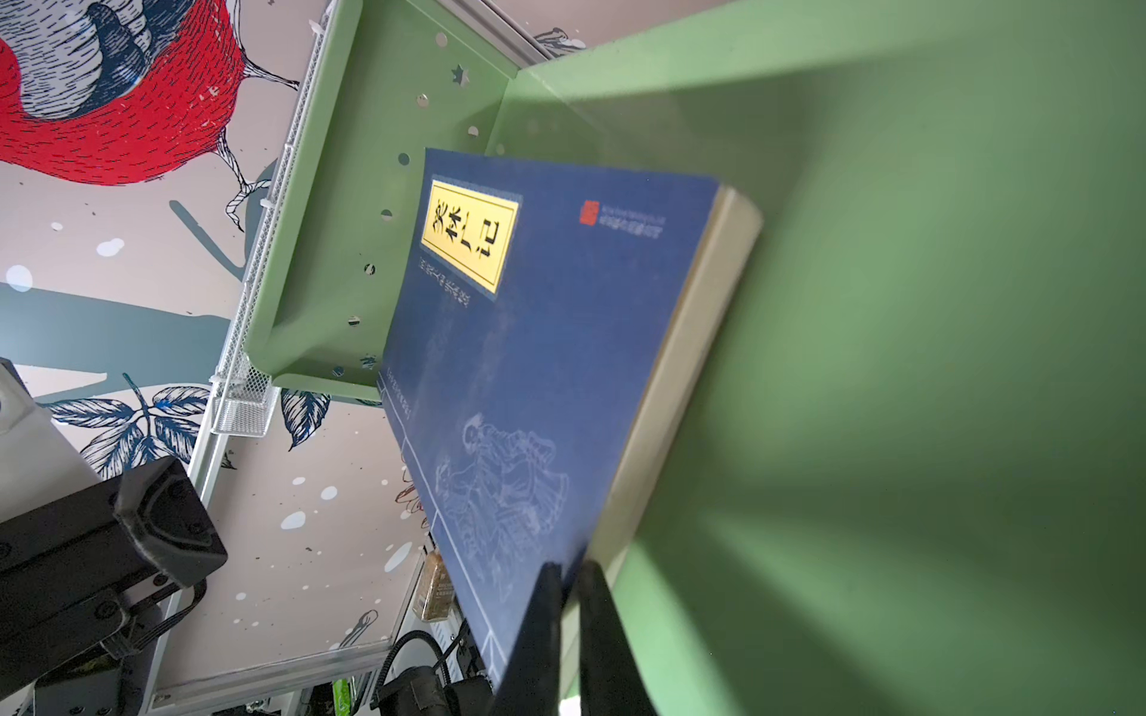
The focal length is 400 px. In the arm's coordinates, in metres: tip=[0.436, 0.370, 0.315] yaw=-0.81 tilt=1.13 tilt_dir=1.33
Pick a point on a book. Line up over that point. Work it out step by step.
Book: at (575, 269)
Going straight down, the gripper lands at: (624, 576)
Gap right in the image ≈ 0.014 m (measured parallel to the ground, though from here the point appears left of the landing spot)
Gap up in the image ≈ 0.070 m
Image right, in the arm's axes = (cos(yaw), sin(yaw)) = (cos(-0.81), sin(-0.81)) = (0.689, -0.724)
Image up, in the arm's axes = (-sin(yaw), cos(yaw)) = (0.724, 0.689)
Move = gap right * image right + gap up * image up = 0.014 * (0.689, -0.724) + 0.070 * (0.724, 0.689) = (0.060, 0.038) m
Goal = tip + move = (0.436, 0.370) + (0.060, 0.038) = (0.496, 0.408) m
Length of the move = sqrt(0.060^2 + 0.038^2) = 0.071 m
Lined up before the move (within 0.02 m)? 0.071 >= 0.02, so no
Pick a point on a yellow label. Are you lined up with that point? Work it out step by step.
Yellow label: at (471, 219)
Going straight down, the gripper lands at: (624, 576)
Gap right in the image ≈ -0.047 m
Gap up in the image ≈ 0.122 m
Image right, in the arm's axes = (cos(yaw), sin(yaw)) = (cos(-0.81), sin(-0.81)) = (0.689, -0.724)
Image up, in the arm's axes = (-sin(yaw), cos(yaw)) = (0.724, 0.689)
Move = gap right * image right + gap up * image up = -0.047 * (0.689, -0.724) + 0.122 * (0.724, 0.689) = (0.056, 0.118) m
Goal = tip + move = (0.436, 0.370) + (0.056, 0.118) = (0.492, 0.488) m
Length of the move = sqrt(0.056^2 + 0.118^2) = 0.131 m
Lined up (within 0.02 m)? 0.131 >= 0.02, so no
